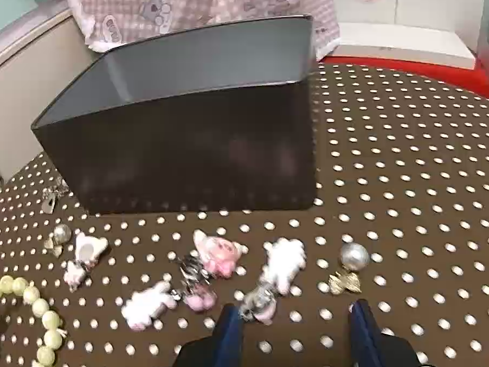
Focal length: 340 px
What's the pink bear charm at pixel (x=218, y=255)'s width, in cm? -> 1.8 centimetres
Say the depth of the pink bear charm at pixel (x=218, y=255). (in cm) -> 13.9 centimetres
